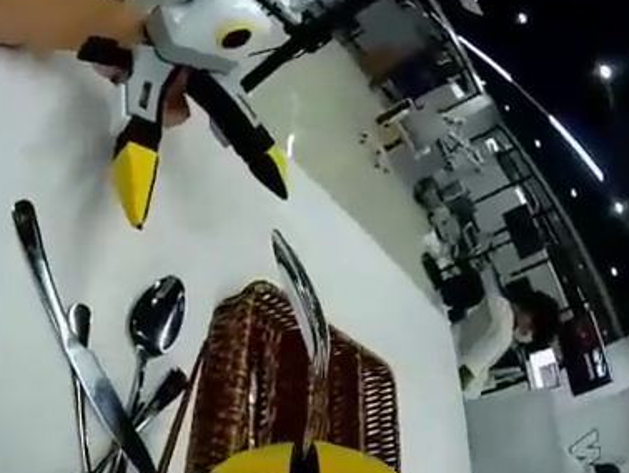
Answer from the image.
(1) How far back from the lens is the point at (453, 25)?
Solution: 469 cm
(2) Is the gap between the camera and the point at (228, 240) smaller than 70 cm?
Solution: yep
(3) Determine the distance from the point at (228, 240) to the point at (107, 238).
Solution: 14 cm
